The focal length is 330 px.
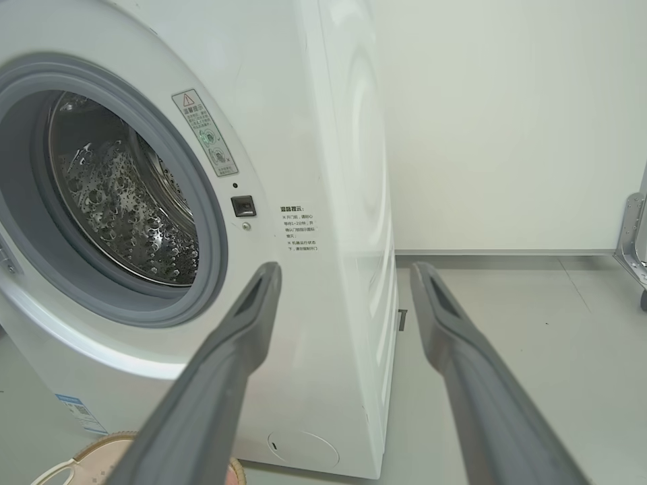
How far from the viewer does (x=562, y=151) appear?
28.48 inches

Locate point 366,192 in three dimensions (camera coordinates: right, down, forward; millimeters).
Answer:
(52, -60, 401)

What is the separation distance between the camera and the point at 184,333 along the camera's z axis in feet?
1.40

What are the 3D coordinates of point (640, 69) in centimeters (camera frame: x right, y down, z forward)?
(62.8, -34.3, 61.3)

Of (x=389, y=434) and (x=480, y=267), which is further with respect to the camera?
(x=480, y=267)

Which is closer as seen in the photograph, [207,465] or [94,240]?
[207,465]

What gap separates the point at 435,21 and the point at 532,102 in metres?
0.27

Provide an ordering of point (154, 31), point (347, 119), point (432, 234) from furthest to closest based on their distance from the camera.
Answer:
point (432, 234) → point (347, 119) → point (154, 31)

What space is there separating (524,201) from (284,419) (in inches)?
28.92

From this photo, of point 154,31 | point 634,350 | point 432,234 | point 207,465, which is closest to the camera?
point 207,465

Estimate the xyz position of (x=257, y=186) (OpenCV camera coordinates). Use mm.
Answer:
(-59, -49, 294)

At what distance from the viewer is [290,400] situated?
41.1cm

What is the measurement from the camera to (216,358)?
6.9 centimetres

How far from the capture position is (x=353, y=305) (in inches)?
13.11

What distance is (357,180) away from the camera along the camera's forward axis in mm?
355

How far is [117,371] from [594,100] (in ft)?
3.27

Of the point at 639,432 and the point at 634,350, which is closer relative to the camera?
the point at 639,432

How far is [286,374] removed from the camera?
15.21 inches

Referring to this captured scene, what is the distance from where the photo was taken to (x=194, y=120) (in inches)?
11.00

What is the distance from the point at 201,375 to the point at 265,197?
22.8cm

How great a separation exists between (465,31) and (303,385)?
72.6 centimetres

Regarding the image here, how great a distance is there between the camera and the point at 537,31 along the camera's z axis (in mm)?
627

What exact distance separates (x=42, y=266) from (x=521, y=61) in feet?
2.95
